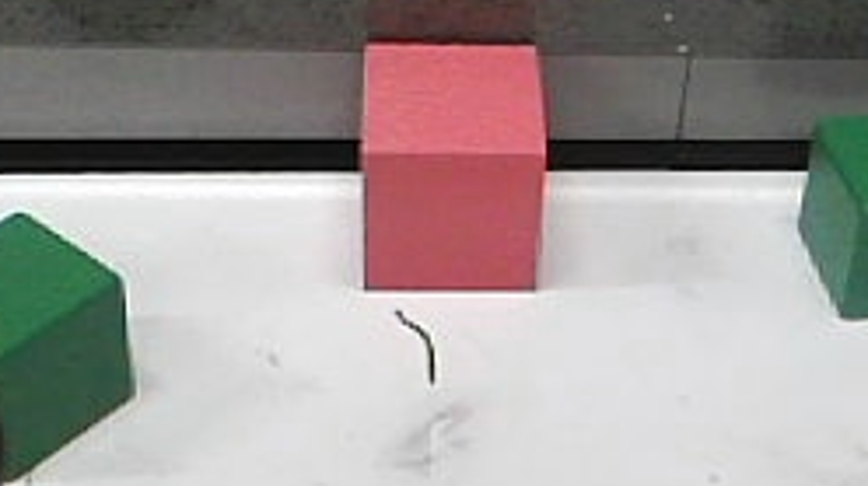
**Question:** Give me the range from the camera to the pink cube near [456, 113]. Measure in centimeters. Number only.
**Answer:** 56

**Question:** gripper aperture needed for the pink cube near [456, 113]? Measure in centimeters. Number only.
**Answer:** 6

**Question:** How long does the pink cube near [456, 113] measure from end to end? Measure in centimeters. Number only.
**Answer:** 8

